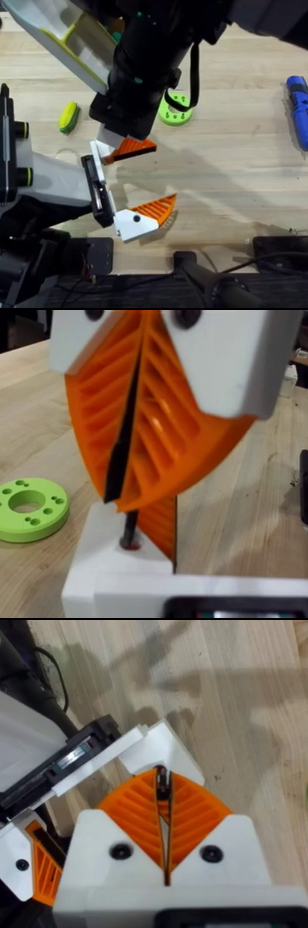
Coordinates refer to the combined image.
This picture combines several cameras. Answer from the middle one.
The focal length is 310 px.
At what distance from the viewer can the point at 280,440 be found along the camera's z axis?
0.596m

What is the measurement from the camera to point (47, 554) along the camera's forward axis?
32.2 cm

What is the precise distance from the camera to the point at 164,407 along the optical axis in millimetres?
85

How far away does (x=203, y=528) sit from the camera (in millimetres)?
376

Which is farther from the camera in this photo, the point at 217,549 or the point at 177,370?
the point at 217,549

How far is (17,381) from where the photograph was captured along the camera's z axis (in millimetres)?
638

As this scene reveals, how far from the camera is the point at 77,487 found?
408mm

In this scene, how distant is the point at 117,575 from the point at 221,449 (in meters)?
0.043

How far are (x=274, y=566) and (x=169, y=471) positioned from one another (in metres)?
0.313

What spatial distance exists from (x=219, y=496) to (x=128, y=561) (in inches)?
13.88

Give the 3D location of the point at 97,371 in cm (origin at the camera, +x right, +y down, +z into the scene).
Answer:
(-1.7, -2.9, 9.9)

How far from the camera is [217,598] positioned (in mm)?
77

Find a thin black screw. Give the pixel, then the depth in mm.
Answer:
(129,531), 101 mm

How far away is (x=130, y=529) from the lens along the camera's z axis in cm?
10.2

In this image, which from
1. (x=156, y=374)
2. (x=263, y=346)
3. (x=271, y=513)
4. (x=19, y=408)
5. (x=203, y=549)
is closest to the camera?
(x=263, y=346)

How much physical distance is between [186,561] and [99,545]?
0.254 meters

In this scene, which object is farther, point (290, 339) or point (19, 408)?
point (19, 408)

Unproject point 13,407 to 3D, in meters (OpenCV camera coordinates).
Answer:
(-0.242, -0.096, 0.552)
